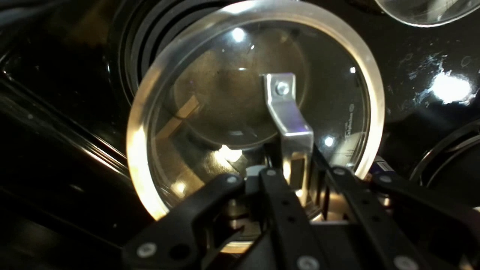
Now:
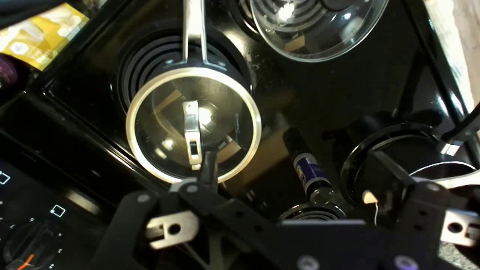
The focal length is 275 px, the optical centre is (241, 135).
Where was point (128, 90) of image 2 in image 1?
[136, 69]
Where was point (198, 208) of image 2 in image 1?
on the gripper
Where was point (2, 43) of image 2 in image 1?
out of view
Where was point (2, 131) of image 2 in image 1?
out of view
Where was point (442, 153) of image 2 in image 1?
out of view
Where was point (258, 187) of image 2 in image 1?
hidden
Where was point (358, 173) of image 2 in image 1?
[432, 180]
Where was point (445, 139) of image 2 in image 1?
out of view
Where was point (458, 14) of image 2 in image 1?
out of view
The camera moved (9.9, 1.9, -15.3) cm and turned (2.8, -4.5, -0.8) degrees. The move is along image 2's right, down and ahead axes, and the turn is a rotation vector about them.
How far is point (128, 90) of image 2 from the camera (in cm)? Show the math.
Same point in image 1: (136, 69)
Lens distortion: small
With the camera's turn undone = (136, 69) rotated by (-2.8, 4.5, 0.8) degrees = (162, 83)
Shift in x = 162 − 128 = 34 px
Pixels from centre = 162 − 241 = -79 px
Depth = (focal length × move right − pixels from centre × move ahead) ÷ shift = (275 × 9.9 − (-79) × (-15.3)) ÷ 34 = (2722.5 − 1208.7) ÷ 34 = 1513.8 ÷ 34 = 44.5 cm
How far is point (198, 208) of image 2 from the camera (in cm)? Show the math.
Same point in image 1: it moves with the camera, so can't triangulate
Estimated depth ≈ 10.2 cm
